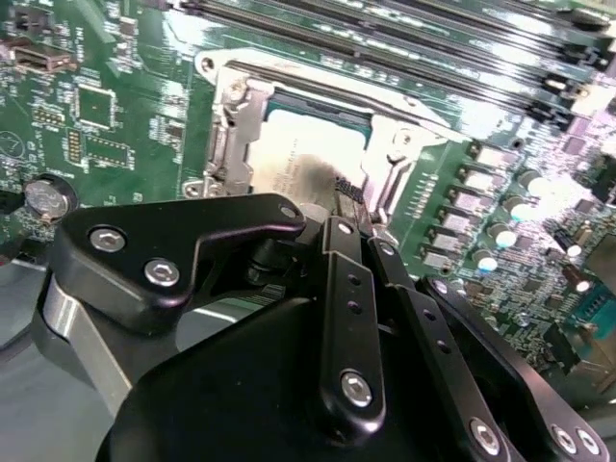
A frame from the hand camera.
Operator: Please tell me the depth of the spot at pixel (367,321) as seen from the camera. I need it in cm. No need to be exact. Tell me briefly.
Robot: The distance from the camera to the spot at pixel (367,321) is 8 cm.
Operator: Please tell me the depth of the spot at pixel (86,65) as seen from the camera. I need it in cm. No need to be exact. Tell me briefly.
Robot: The distance from the camera to the spot at pixel (86,65) is 15 cm.
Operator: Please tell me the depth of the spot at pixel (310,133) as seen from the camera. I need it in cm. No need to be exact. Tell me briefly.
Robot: The distance from the camera to the spot at pixel (310,133) is 15 cm.
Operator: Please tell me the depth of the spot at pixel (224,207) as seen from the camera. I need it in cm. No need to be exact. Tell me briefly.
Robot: The distance from the camera to the spot at pixel (224,207) is 10 cm.
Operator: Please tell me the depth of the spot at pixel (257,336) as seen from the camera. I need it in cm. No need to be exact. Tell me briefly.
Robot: The distance from the camera to the spot at pixel (257,336) is 7 cm.
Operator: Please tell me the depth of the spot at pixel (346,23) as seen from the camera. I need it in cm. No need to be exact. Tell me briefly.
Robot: The distance from the camera to the spot at pixel (346,23) is 13 cm.
